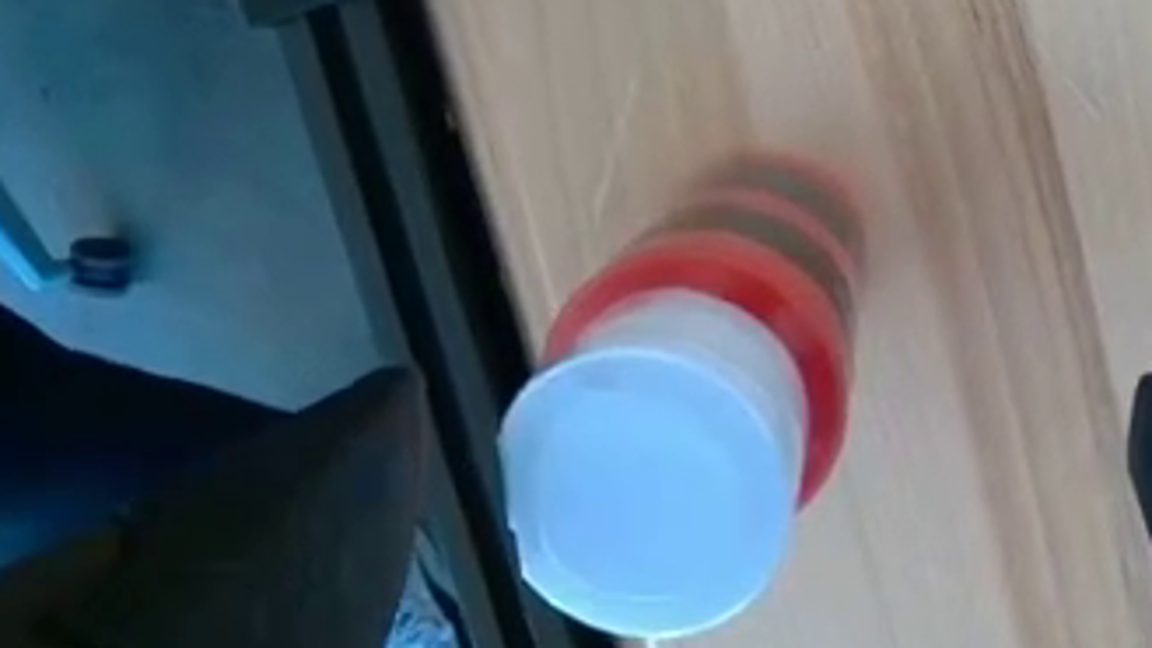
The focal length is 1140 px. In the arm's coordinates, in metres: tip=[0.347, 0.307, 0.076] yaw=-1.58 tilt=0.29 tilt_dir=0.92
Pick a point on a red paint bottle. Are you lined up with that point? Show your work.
Red paint bottle: at (674, 429)
Where the gripper would land: (794, 420)
Gap right in the image ≈ -0.008 m
Gap up in the image ≈ 0.004 m
Image right, in the arm's axes = (cos(yaw), sin(yaw)) = (cos(-1.58), sin(-1.58)) = (-0.009, -1.000)
Image up, in the arm's axes = (-sin(yaw), cos(yaw)) = (1.000, -0.009)
Move = gap right · image right + gap up · image up = -0.008 · (-0.009, -1.000) + 0.004 · (1.000, -0.009) = (0.004, 0.008) m
Target = tip + move = (0.347, 0.307) + (0.004, 0.008) = (0.351, 0.315) m
Distance to move = √(0.004² + 0.008²) = 0.009 m
Lined up (within 0.02 m)? 0.009 < 0.02, so yes
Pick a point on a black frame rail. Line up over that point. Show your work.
Black frame rail: at (449, 309)
Where the gripper would land: (794, 420)
Gap right in the image ≈ -0.073 m
Gap up in the image ≈ -0.015 m, after correcting for the viewing angle (in raw pixels, the point is above the landing spot)
Image right, in the arm's axes = (cos(yaw), sin(yaw)) = (cos(-1.58), sin(-1.58)) = (-0.009, -1.000)
Image up, in the arm's axes = (-sin(yaw), cos(yaw)) = (1.000, -0.009)
Move = gap right · image right + gap up · image up = -0.073 · (-0.009, -1.000) + (-0.015) · (1.000, -0.009) = (-0.014, 0.073) m
Target = tip + move = (0.347, 0.307) + (-0.014, 0.073) = (0.333, 0.380) m
Distance to move = √((-0.014)² + 0.073²) = 0.074 m
Lined up before the move (within 0.02 m)? 0.074 ≥ 0.02, so no
